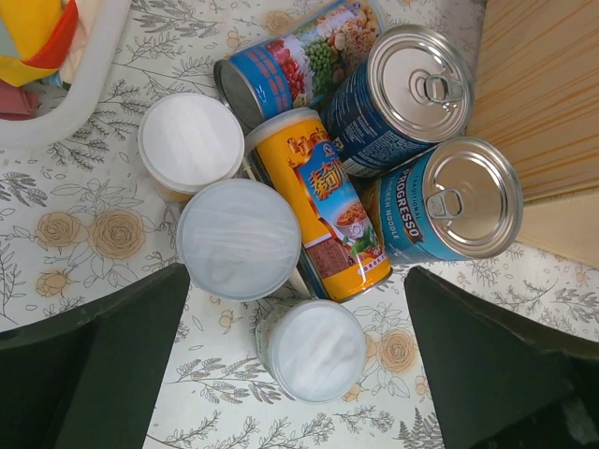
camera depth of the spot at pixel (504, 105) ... 13 in
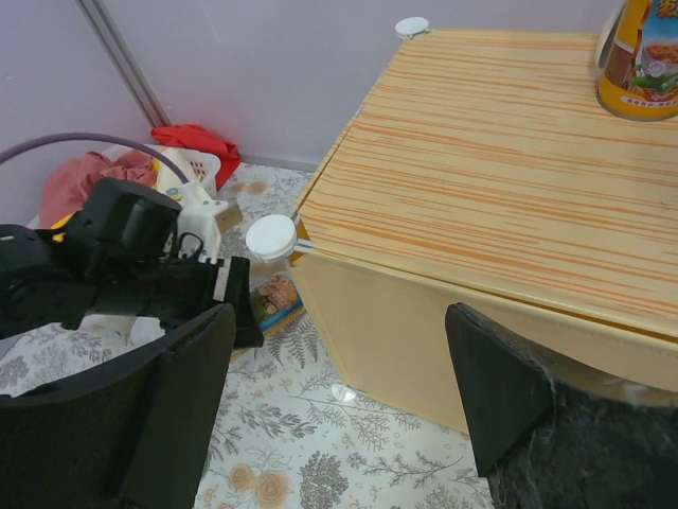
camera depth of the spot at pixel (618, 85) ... 12 in
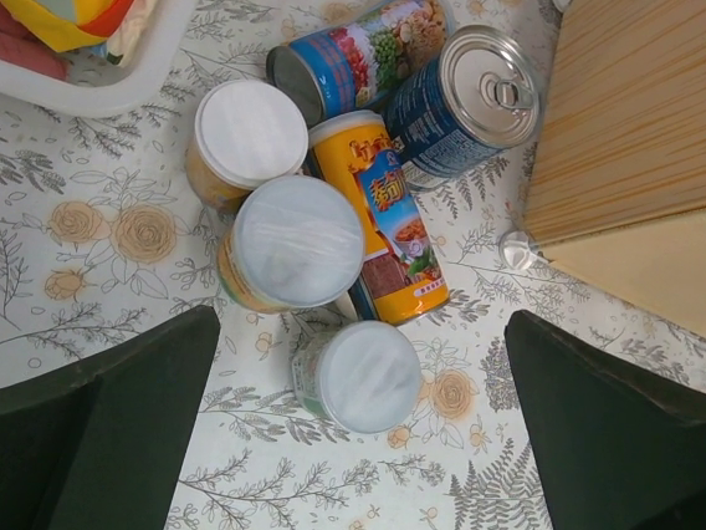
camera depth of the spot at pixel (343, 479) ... 14 in
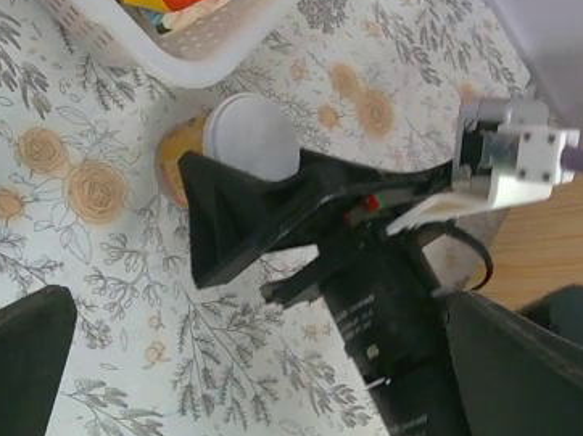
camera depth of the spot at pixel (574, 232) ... 22 in
